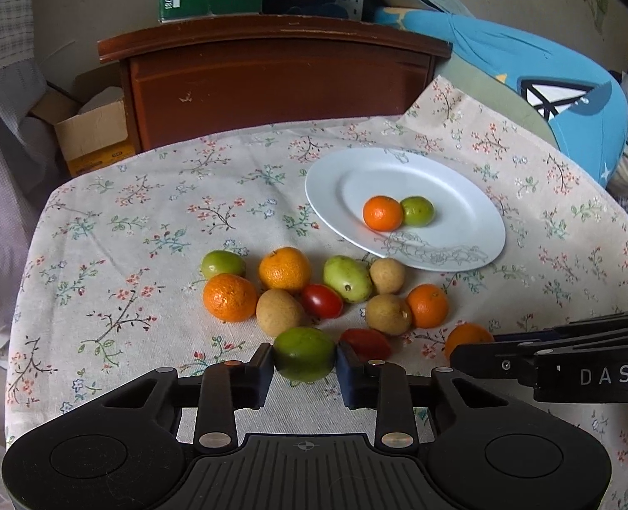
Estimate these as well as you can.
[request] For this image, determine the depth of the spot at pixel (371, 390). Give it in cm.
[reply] Around 9.8 cm.
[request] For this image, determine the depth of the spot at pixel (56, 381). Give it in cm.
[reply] Around 13.4 cm.
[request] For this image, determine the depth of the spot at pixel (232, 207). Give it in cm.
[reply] Around 27.3 cm.
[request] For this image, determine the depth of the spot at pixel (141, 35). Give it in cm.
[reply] Around 22.7 cm.
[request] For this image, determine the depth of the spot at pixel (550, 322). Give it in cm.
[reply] Around 20.2 cm.
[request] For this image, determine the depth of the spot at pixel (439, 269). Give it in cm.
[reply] Around 21.7 cm.
